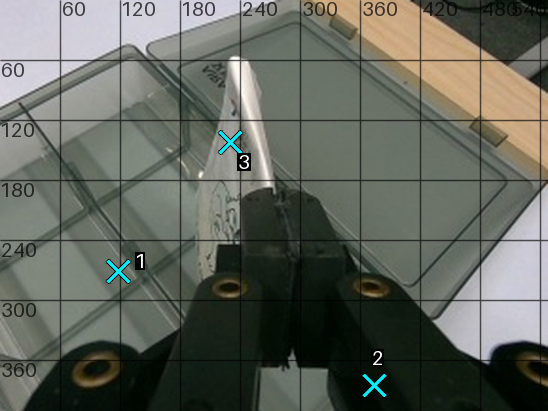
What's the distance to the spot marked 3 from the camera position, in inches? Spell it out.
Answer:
five inches
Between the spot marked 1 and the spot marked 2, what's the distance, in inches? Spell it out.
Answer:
six inches
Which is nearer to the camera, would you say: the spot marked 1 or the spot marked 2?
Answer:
the spot marked 2
